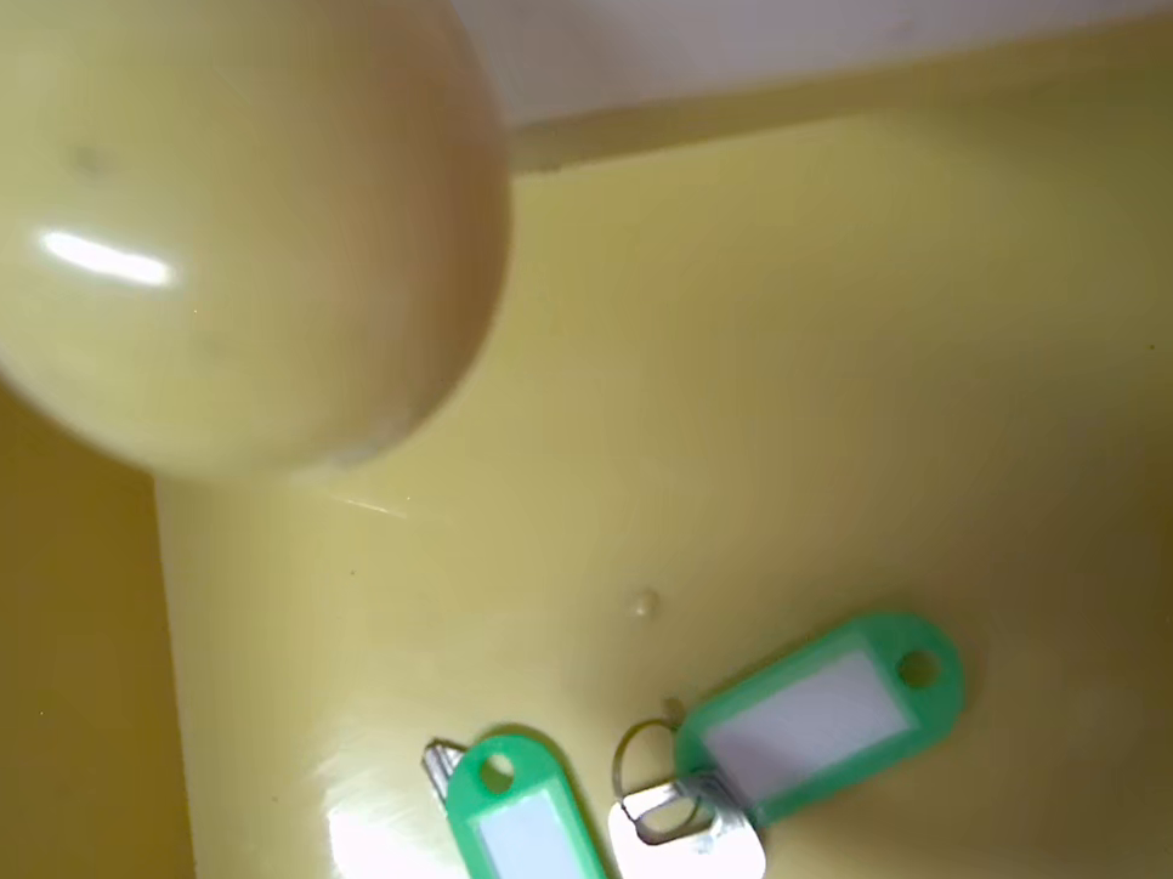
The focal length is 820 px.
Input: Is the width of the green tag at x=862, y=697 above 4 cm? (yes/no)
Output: No
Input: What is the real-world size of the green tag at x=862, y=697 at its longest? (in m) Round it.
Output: It's about 0.04 m long.
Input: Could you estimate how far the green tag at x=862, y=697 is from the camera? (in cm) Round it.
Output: About 13 cm from the camera.
